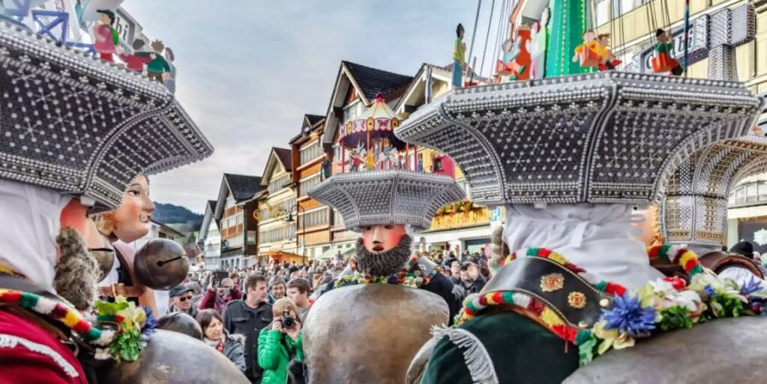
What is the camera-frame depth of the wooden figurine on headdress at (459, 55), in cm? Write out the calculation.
Opposite edges: (462, 24), (457, 87)
Actual size parallel to the image plane ~ 27.2 cm
Size in the image = sqrt((462 - 457)**2 + (87 - 24)**2) = 63 px
Focal length ~ 620 px
Depth = focal length * actual size / size in the image = 620 * 27.2 / 63 = 267.7 cm
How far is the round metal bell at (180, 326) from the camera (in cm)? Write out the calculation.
Opposite edges: (157, 321), (203, 334)
Actual size parallel to the image plane ~ 20.9 cm
Size in the image = sqrt((203 - 157)**2 + (334 - 321)**2) = 48 px
Depth = focal length * actual size / size in the image = 620 * 20.9 / 48 = 270.0 cm
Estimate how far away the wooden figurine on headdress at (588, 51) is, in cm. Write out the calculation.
Opposite edges: (587, 31), (587, 67)
Actual size parallel to the image plane ~ 13.4 cm
Size in the image = 67 - 31 = 36 px
Depth = focal length * actual size / size in the image = 620 * 13.4 / 36 = 230.8 cm
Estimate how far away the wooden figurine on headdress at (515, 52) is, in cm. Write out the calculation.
Opposite edges: (522, 24), (520, 80)
Actual size parallel to the image plane ~ 23.0 cm
Size in the image = sqrt((522 - 520)**2 + (80 - 24)**2) = 56 px
Depth = focal length * actual size / size in the image = 620 * 23.0 / 56 = 254.6 cm
